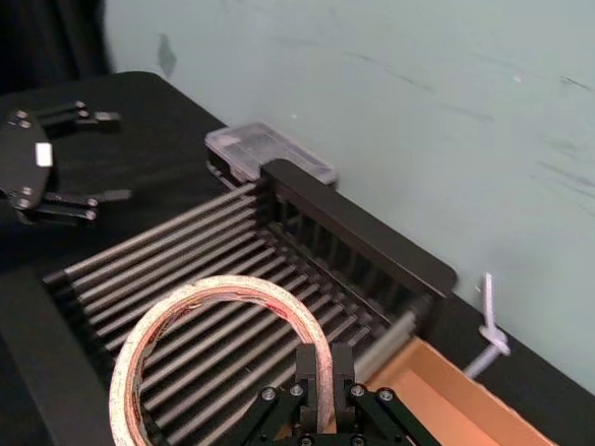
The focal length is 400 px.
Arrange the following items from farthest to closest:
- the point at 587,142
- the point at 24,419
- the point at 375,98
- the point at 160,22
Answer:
the point at 160,22 → the point at 375,98 → the point at 24,419 → the point at 587,142

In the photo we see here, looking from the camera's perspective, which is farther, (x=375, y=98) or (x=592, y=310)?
(x=375, y=98)

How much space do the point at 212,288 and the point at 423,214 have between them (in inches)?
10.73

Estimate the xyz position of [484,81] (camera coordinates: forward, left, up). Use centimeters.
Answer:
(30.4, -14.4, 10.9)

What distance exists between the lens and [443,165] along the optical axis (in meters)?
0.36

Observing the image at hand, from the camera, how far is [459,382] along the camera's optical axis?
0.967 feet

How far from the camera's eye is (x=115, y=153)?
22.01 inches

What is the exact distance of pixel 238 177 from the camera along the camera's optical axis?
1.564ft

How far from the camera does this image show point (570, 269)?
12.02 inches

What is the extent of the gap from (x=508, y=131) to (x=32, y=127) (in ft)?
1.19

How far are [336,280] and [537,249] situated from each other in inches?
6.83

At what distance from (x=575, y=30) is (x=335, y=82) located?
22.8cm

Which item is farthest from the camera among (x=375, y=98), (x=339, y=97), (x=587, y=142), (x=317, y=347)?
(x=339, y=97)

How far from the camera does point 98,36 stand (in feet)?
3.28

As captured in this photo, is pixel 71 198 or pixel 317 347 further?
pixel 71 198

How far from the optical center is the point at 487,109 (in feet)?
1.01

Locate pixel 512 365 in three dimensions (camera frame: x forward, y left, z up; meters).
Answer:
(0.339, -0.188, -0.125)

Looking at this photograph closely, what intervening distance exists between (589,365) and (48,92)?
2.752ft

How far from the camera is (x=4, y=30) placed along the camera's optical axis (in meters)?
0.91

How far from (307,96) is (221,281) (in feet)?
1.10

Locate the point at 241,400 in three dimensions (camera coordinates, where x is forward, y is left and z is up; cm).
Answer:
(29.9, 4.2, -13.4)

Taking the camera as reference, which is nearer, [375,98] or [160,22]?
[375,98]

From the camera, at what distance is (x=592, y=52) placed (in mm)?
246
